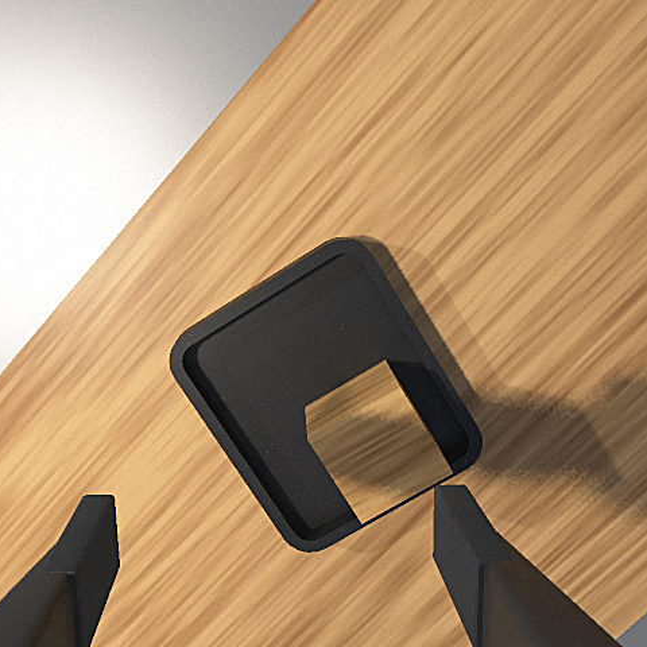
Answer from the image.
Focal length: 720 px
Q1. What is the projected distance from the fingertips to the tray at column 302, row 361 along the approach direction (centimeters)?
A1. About 12.1cm

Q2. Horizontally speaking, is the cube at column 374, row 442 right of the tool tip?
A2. Yes

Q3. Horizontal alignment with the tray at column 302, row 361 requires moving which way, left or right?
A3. Right

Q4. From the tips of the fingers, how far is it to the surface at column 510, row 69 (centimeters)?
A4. About 19.6cm

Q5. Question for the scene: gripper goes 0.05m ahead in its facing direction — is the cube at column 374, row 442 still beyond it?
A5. Yes

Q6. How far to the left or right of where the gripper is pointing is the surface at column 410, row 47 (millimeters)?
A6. 52mm right

